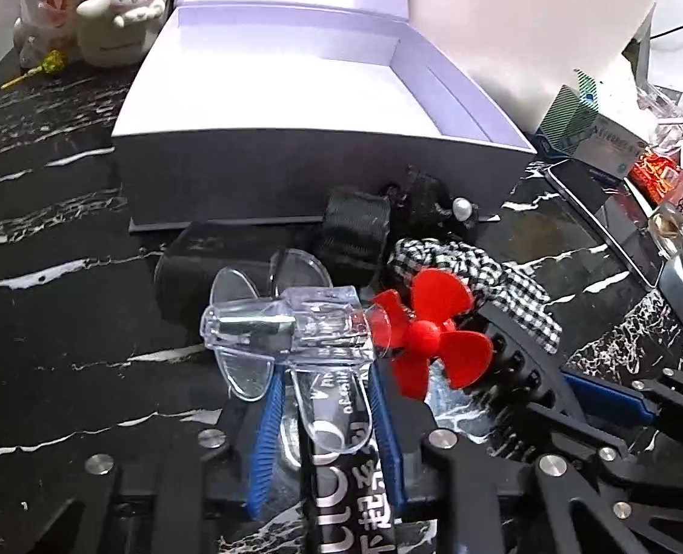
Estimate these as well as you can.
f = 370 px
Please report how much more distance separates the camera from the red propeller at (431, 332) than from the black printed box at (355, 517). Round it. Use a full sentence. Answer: Taking the black printed box at (355, 517) as the reference, the red propeller at (431, 332) is farther away by 4 cm.
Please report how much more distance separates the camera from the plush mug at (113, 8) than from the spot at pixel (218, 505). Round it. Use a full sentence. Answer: Taking the spot at pixel (218, 505) as the reference, the plush mug at (113, 8) is farther away by 14 cm.
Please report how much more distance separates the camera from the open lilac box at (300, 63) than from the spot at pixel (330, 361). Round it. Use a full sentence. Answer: Taking the spot at pixel (330, 361) as the reference, the open lilac box at (300, 63) is farther away by 19 cm.
